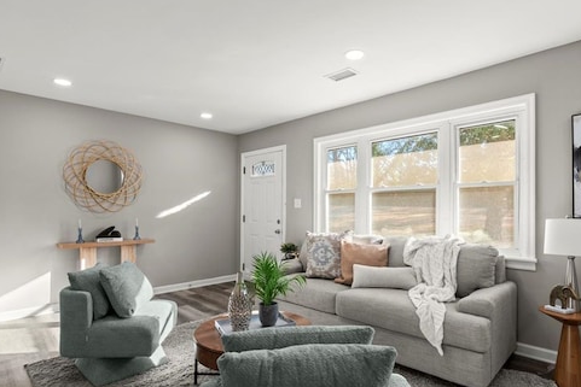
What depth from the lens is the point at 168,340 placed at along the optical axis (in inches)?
133

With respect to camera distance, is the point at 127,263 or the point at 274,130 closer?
the point at 127,263

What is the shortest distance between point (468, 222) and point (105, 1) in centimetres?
346

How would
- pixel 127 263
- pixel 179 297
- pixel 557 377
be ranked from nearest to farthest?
pixel 557 377
pixel 127 263
pixel 179 297

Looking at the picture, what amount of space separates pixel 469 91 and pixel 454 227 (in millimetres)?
1309

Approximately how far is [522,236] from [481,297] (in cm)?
95

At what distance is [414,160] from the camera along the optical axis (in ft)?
13.2

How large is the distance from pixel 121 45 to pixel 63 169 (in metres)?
2.19

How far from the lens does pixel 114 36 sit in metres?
2.94

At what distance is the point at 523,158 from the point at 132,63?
3.54 m

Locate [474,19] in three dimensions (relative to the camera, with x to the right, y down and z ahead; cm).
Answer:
(128, -120, 263)

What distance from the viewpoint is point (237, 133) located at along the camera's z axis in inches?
247

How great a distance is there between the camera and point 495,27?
2725mm

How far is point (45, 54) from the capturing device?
3268 millimetres

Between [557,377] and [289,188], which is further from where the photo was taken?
[289,188]

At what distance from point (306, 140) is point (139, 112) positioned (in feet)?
7.46

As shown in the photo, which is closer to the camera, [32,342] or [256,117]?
[32,342]

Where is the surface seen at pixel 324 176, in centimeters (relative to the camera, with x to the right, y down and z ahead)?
(45, -22, 496)

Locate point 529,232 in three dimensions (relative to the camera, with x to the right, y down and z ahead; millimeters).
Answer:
(2014, 329, 3080)

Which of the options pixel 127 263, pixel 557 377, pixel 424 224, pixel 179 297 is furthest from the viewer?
pixel 179 297

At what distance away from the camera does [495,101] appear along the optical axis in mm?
3332

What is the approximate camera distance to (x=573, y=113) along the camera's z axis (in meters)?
2.90

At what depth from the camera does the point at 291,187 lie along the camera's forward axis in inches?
210
